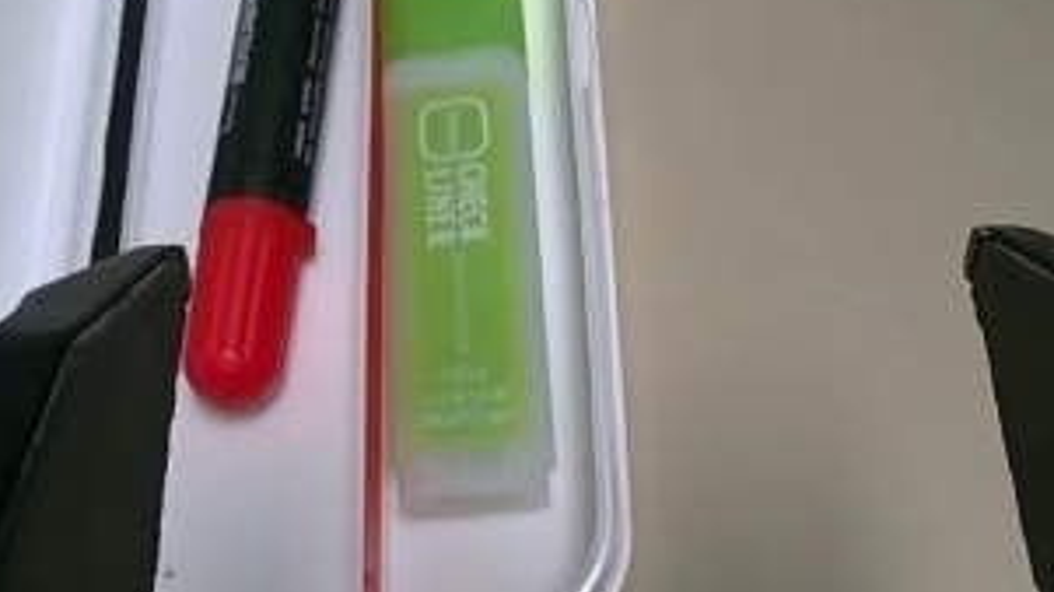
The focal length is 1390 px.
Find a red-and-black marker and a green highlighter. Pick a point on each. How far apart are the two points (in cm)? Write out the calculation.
Red-and-black marker: pixel (253, 243), depth ~ 22.9 cm
Green highlighter: pixel (474, 422), depth ~ 21.0 cm
Offset across the image ~ 4.5 cm
Depth offset = 22.9 - 21.0 = 1.9 cm
Straight-line distance = sqrt(offset across the image**2 + depth offset**2) = sqrt(4.5**2 + 1.9**2) = 4.9 cm
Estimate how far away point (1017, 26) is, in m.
0.243
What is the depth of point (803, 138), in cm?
23.8
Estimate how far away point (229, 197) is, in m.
0.233
